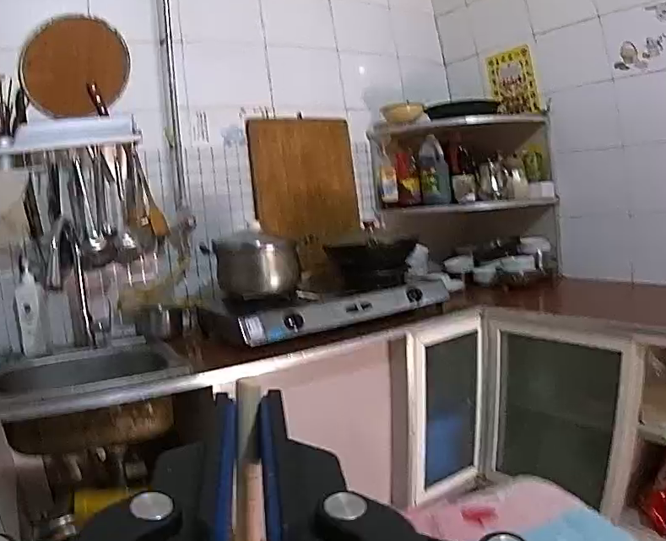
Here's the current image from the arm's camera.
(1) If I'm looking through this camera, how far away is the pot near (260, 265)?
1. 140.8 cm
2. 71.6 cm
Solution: 1
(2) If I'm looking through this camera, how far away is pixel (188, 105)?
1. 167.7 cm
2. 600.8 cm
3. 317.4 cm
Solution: 1
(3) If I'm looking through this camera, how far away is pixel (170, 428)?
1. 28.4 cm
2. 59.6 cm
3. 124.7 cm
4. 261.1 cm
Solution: 3
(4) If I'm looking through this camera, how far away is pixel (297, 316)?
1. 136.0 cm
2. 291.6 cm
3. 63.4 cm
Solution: 1
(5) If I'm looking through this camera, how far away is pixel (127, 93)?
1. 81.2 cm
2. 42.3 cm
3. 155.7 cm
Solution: 3
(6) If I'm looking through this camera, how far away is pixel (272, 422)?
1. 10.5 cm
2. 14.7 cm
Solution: 1
